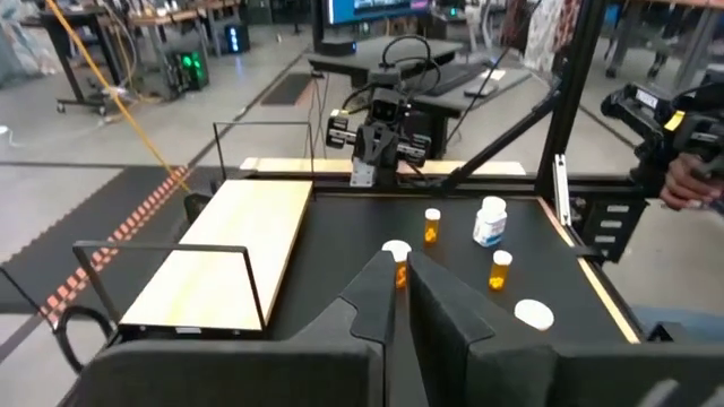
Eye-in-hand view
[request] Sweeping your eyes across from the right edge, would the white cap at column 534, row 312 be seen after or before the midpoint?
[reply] before
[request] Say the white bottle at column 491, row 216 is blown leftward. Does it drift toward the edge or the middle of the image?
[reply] the middle
